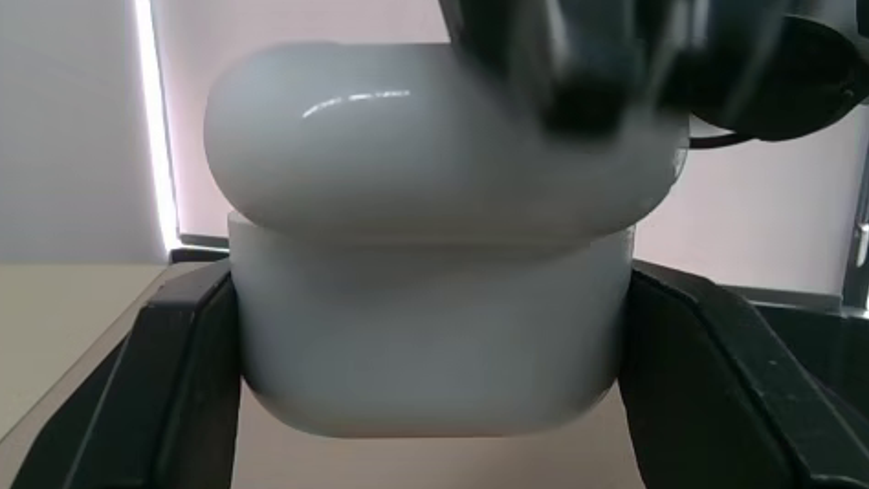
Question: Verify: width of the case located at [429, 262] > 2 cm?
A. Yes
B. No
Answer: A

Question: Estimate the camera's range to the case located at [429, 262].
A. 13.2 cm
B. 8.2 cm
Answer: B

